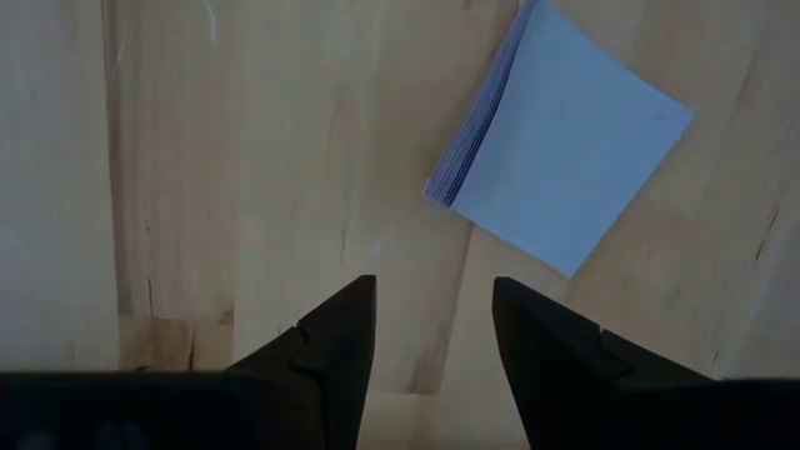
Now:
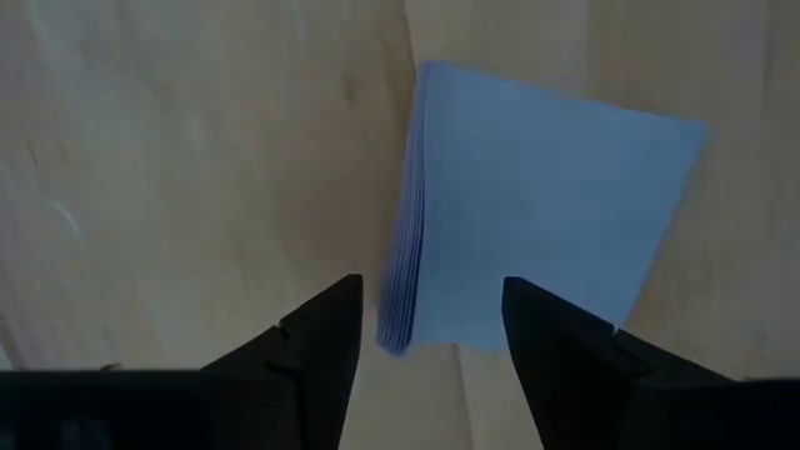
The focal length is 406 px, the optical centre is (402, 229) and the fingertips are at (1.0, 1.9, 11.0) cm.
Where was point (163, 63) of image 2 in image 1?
out of view
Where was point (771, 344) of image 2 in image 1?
[680, 302]
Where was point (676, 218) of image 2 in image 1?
[650, 186]
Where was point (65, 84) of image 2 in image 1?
out of view
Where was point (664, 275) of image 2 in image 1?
[627, 228]
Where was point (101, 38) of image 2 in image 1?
out of view
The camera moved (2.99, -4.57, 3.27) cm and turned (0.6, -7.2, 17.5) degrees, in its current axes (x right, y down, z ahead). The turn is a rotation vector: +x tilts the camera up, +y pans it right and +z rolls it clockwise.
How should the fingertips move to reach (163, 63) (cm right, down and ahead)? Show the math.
Match in image 1: out of view, so can't triangulate
Estimated depth ≈ 10.3 cm
Right of the camera ≈ -6.2 cm
Down from the camera ≈ -4.3 cm
Offset = (right, down, depth) - fingertips = (-6.2, -4.3, 10.3) - (1.0, 1.9, 11.0) = (-7.2, -6.2, -0.7) cm
Between the fingers? no
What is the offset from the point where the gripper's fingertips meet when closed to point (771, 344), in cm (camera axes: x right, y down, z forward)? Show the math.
Match in image 1: (680, 302)
Lens distortion: small
Without the rotation = (680, 302) rotated by (-0.6, 7.2, -17.5) degrees = (773, 210)
Disparity in y = 210 - 344 = -134 px
Pixels from centre = 210 - 229 = -19 px
Depth = (focal length * move down - pixels from centre * move ahead) / disparity = (406 * (-4.57) - (-19) * 3.27) / (-134) = (-1855.42 - (-62.13)) / (-134) = -1793.29 / (-134) = 13.4 cm
Right of the camera ≈ 12.3 cm
Down from the camera ≈ 3.9 cm
Offset = (right, down, depth) - fingertips = (12.3, 3.9, 13.4) - (1.0, 1.9, 11.0) = (11.3, 2.0, 2.4) cm
Between the fingers? no
